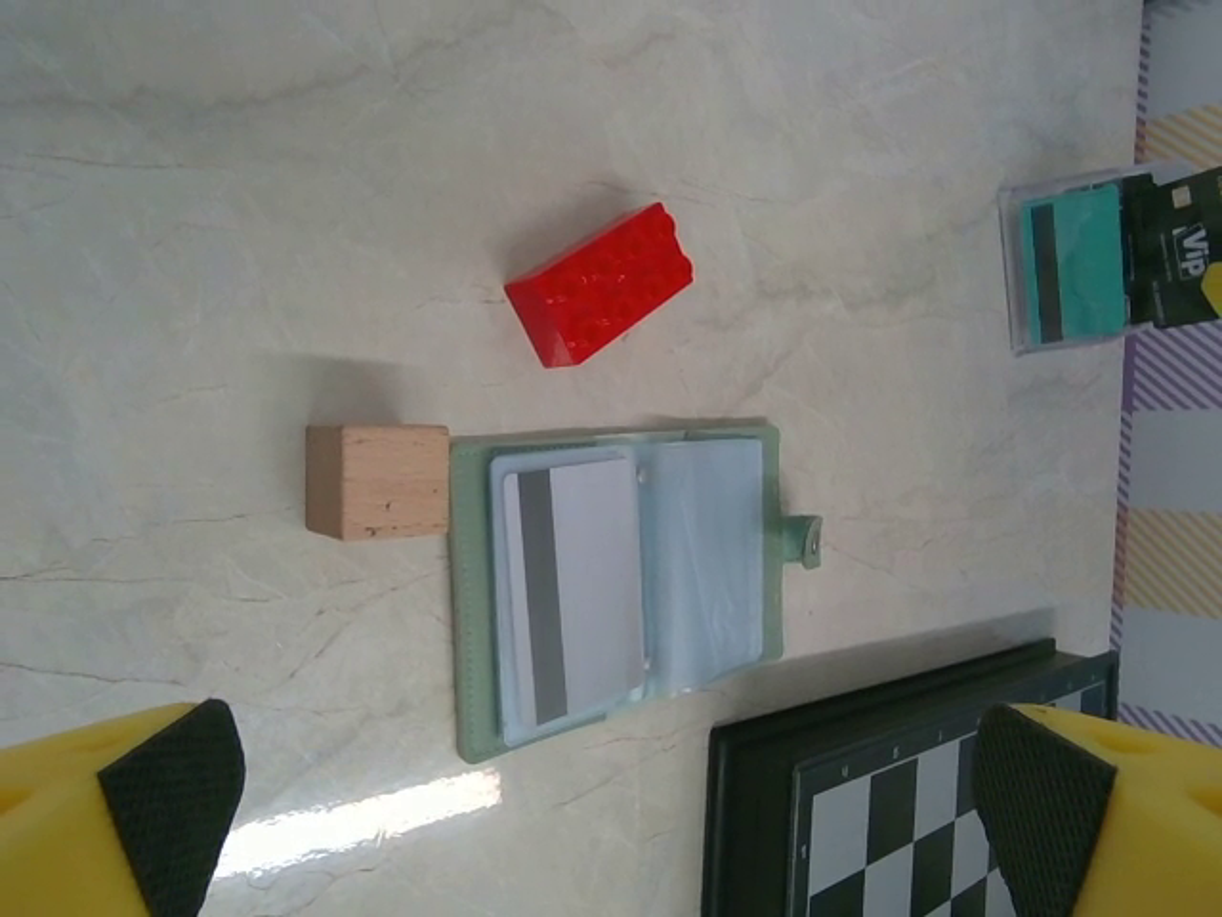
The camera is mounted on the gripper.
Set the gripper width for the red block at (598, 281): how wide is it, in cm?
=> about 3cm
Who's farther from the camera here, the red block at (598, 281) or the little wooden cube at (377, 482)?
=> the red block
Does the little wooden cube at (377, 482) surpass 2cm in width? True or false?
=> true
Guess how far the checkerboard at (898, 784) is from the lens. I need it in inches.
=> about 13in
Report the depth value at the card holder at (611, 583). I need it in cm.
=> about 27cm
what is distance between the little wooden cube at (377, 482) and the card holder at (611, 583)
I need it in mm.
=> about 106mm
